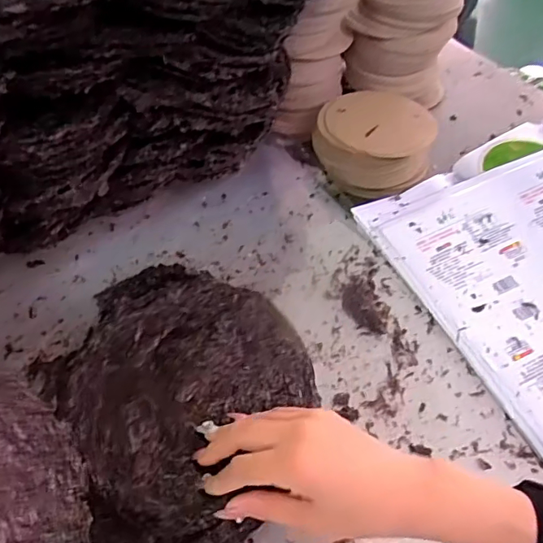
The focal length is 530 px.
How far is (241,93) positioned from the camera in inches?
24.25

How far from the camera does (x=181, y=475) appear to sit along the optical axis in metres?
0.396

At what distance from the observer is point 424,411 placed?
0.533m

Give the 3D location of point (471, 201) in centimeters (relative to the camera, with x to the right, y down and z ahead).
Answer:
(25.8, -9.1, 68.4)

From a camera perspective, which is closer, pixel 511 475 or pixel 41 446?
pixel 41 446

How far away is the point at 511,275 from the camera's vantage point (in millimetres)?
619

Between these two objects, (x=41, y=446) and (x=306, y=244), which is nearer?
(x=41, y=446)

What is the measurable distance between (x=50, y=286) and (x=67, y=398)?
0.780 feet

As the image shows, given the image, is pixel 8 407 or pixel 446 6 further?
pixel 446 6

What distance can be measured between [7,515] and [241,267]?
39.8 cm

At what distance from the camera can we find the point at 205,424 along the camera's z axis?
41.4 centimetres

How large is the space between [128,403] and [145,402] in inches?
0.49

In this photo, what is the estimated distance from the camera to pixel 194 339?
1.474 feet

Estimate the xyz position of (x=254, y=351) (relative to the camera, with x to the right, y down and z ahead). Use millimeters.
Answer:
(-14, 68, 451)

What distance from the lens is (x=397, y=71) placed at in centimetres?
77.2

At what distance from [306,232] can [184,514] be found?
1.285ft

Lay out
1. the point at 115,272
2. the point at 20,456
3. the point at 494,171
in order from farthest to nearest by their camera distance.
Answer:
the point at 494,171
the point at 115,272
the point at 20,456

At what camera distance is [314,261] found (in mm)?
649

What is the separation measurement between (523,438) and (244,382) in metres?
0.287

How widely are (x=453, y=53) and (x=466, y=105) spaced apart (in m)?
0.178

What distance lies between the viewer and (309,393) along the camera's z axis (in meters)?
0.439

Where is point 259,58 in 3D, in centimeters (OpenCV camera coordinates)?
(-1.3, -24.2, 60.4)

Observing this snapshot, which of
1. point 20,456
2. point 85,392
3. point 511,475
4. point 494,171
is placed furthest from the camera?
point 494,171
